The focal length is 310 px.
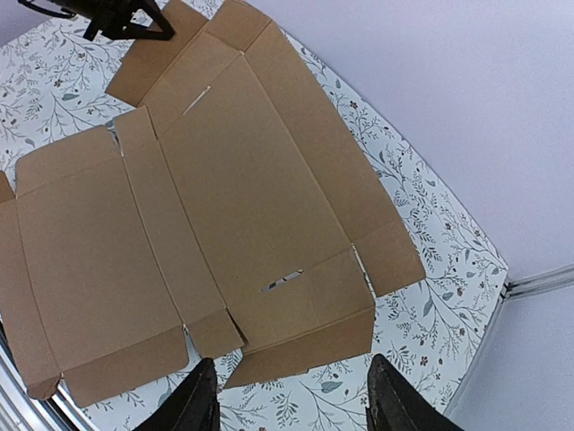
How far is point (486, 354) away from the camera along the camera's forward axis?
0.475 metres

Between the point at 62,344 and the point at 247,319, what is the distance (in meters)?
0.239

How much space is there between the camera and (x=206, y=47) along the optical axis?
1.087 ft

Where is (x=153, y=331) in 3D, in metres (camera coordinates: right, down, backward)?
(-0.164, 0.143, -0.329)

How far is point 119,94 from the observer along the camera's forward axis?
364 millimetres

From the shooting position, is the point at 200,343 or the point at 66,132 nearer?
the point at 200,343

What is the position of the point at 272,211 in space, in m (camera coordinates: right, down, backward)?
(-0.017, -0.003, -0.327)

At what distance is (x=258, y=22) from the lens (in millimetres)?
293

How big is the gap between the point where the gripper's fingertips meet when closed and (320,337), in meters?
0.209

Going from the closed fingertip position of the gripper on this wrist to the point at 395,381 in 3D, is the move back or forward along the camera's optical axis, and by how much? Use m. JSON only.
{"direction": "back", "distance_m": 0.021}

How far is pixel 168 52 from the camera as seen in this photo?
33.9 centimetres

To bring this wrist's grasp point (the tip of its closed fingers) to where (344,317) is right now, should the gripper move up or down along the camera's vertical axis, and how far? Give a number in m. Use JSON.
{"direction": "down", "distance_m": 0.049}

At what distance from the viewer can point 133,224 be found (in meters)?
0.367

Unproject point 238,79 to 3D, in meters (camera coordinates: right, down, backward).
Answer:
(-0.058, -0.154, -0.325)

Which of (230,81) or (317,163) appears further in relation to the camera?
(230,81)

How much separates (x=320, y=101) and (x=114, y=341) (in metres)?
0.355

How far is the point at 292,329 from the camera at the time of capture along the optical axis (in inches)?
12.44

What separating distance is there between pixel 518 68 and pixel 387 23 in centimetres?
23.6

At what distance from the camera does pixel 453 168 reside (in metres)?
0.539

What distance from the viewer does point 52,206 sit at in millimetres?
330

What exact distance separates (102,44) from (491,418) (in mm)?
976

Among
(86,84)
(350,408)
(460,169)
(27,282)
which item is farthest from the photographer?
(460,169)

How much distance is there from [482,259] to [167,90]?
25.41 inches

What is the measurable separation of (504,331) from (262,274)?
54.2 centimetres

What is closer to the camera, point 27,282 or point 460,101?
point 27,282

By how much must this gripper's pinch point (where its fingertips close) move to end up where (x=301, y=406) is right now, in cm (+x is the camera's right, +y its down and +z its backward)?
(1.6, 20.1, -25.7)

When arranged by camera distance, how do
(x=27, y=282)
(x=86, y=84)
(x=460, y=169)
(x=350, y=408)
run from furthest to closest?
(x=460, y=169) > (x=86, y=84) > (x=350, y=408) > (x=27, y=282)
